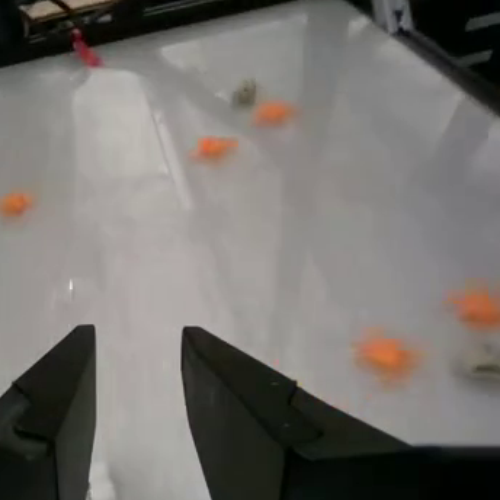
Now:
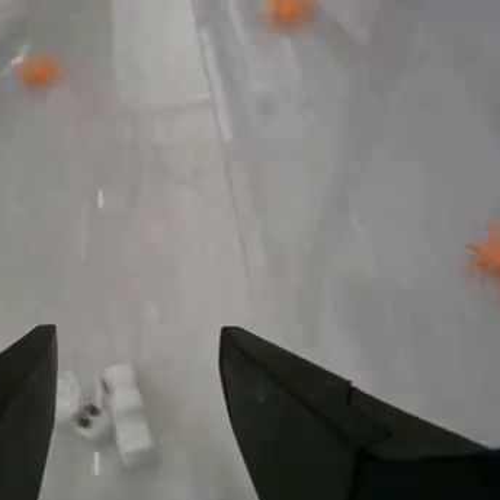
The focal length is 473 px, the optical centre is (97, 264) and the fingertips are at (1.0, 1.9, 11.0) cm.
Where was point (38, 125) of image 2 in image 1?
[16, 251]
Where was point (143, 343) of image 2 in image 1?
[114, 440]
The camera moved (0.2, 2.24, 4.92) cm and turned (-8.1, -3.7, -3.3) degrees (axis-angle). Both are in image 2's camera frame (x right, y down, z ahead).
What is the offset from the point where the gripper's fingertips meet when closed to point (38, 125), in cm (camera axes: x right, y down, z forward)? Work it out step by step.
Match in image 1: (16, 251)
Lens distortion: small
With the camera's turn undone = (16, 251) rotated by (8.1, 3.7, 3.3) degrees = (49, 180)
Disparity in y = 180 - 125 = 55 px
Pixels from centre = 180 - 264 = -84 px
Depth = (focal length · move down - pixels from centre · move ahead) / disparity = (473 · 2.24 - (-84) · 4.92) / 55 = (1059.52 - (-413.28)) / 55 = 1472.8 / 55 = 26.8 cm
Right of the camera = (x - centre x) · depth / focal length = (38 - 97) · 26.8 / 473 = -3.3 cm
Down from the camera = (y - centre y) · depth / focal length = (125 - 264) · 26.8 / 473 = -7.9 cm
From the fingertips = (right, down, depth) - fingertips = (-3.3, -7.9, 26.8) - (1.0, 1.9, 11.0) = (-4.3, -9.8, 15.8) cm
If I closed now, would that point be between the fingertips? no
